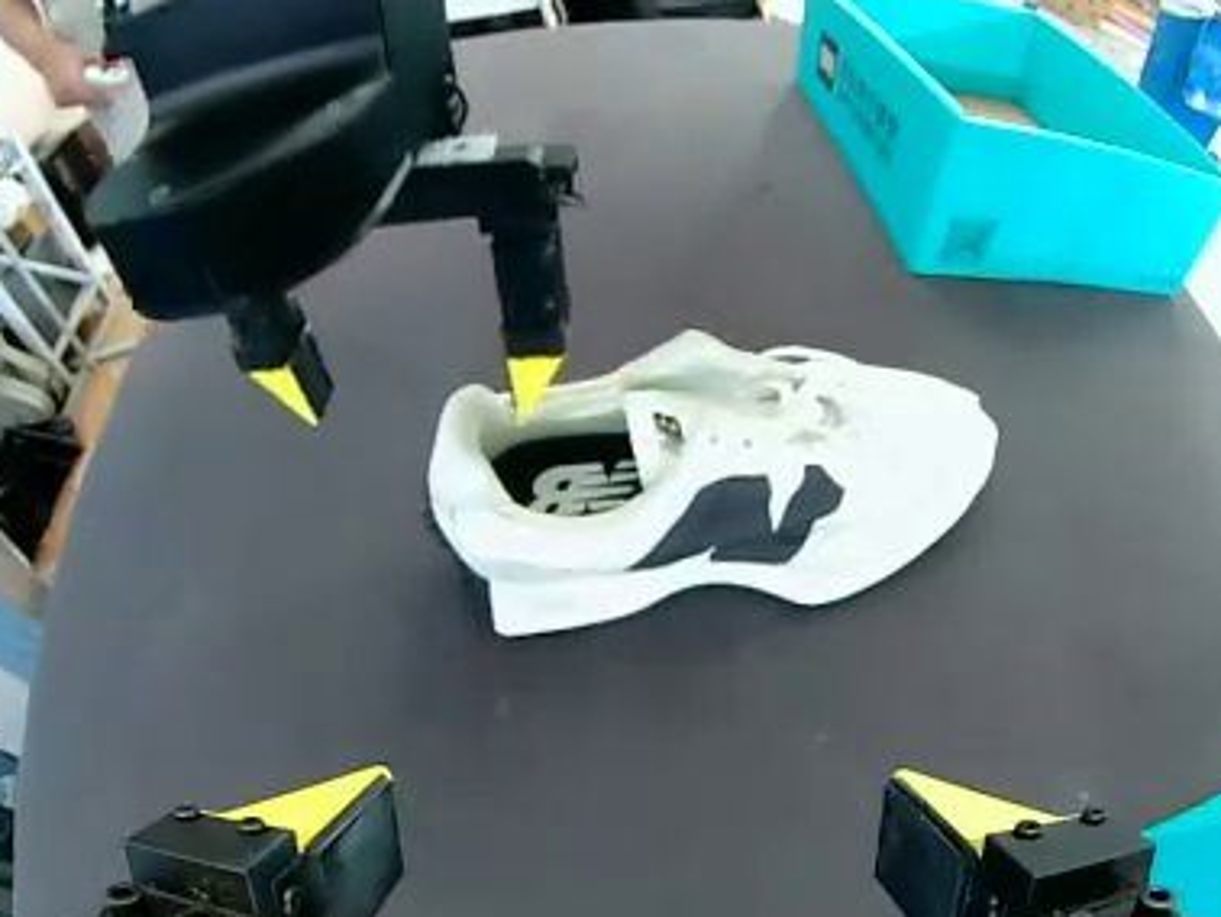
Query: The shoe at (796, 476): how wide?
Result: about 11.7 cm
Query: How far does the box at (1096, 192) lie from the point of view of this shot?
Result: about 37.3 cm
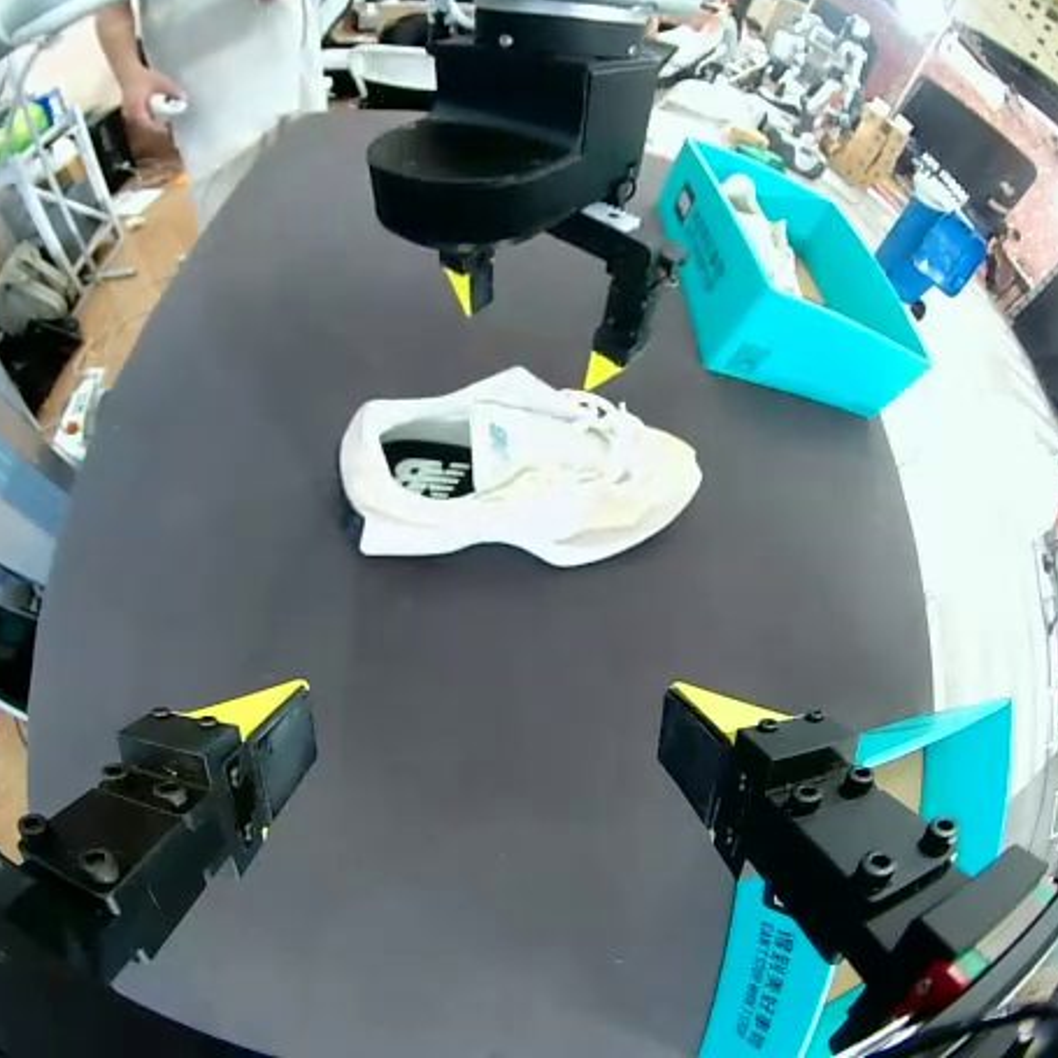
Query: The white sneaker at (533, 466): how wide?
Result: about 12.2 cm
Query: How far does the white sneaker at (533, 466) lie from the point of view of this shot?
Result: about 31.6 cm
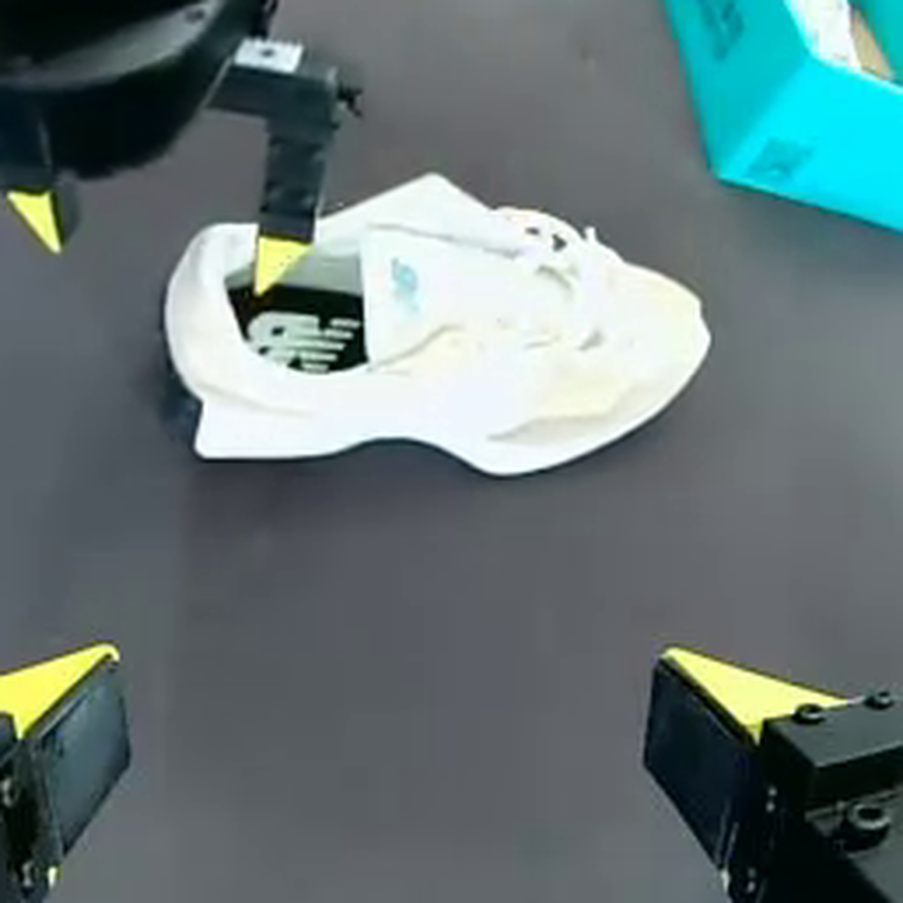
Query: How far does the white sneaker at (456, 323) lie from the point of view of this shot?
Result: about 31.4 cm
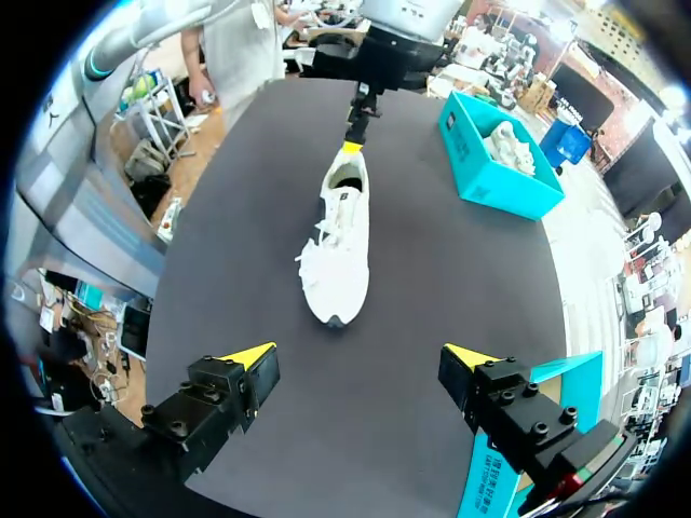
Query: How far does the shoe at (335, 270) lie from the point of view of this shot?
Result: about 31.8 cm
